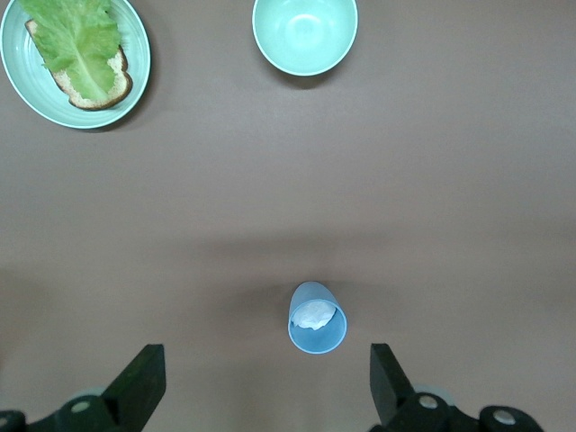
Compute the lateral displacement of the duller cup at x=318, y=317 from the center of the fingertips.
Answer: 2 inches to the right or so.
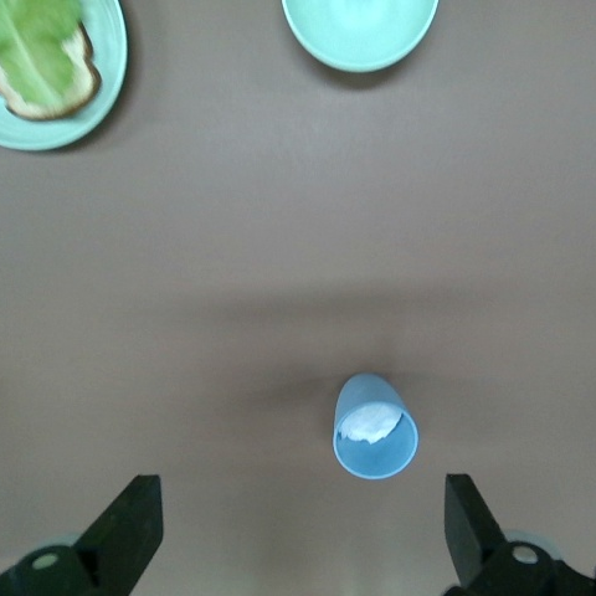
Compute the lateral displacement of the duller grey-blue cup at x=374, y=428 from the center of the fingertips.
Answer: 2 inches to the right or so.
